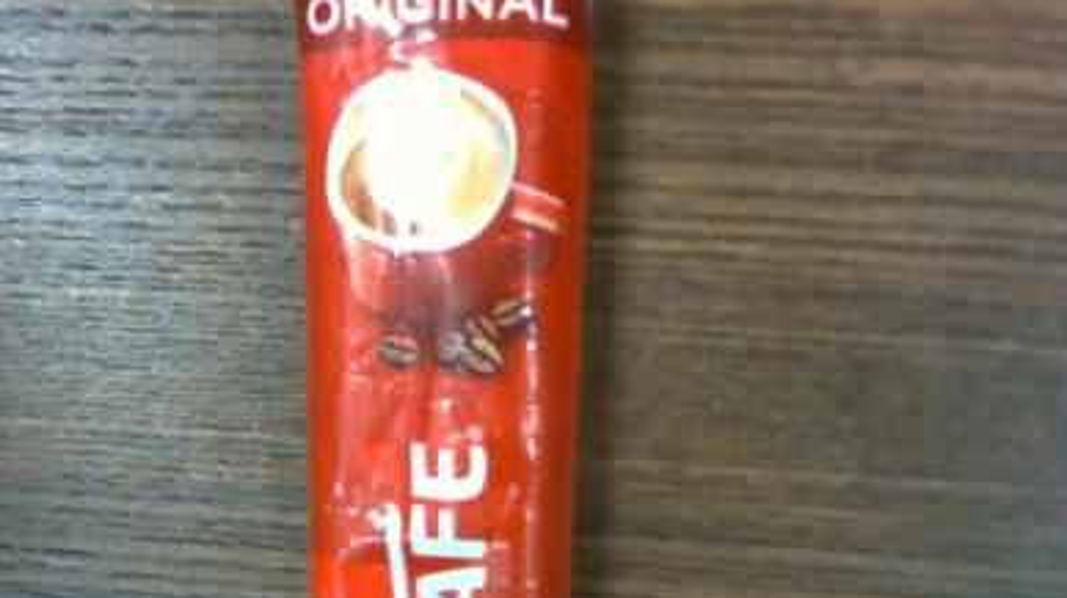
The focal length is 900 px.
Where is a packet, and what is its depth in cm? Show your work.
Pixel: (442, 12)
Edge pixels: (312, 427), (574, 427)
Span in pixels = 574 - 312 = 262 px
Actual span ≈ 2.6 cm
Depth = focal length * actual span / span in pixels = 900 * 2.6 / 262 = 8.9 cm
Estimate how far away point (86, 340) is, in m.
0.100
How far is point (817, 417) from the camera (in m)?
0.094
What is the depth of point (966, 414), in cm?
9.3
